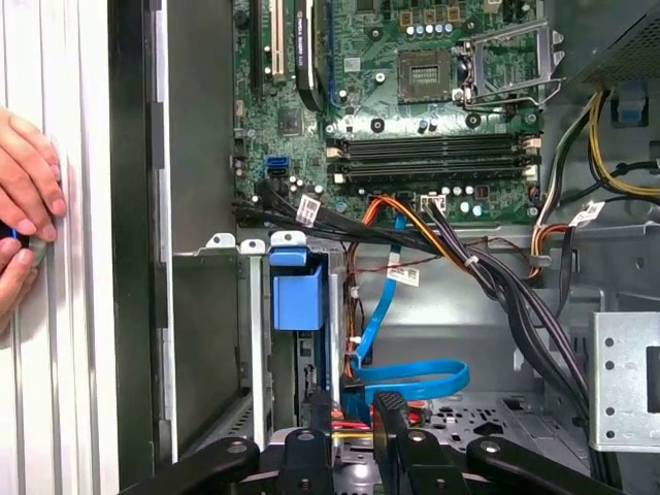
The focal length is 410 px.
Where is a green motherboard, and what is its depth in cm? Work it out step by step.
Position in the image: (393, 131)
Edges: (235, 111), (539, 111)
Size in pixels = 539 - 235 = 304 px
Actual size: about 24.4 cm
Depth = focal length * actual size / size in pixels = 410 * 24.4 / 304 = 32.9 cm
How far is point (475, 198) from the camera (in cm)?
31.9
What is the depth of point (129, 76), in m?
0.190
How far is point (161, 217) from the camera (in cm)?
19.5
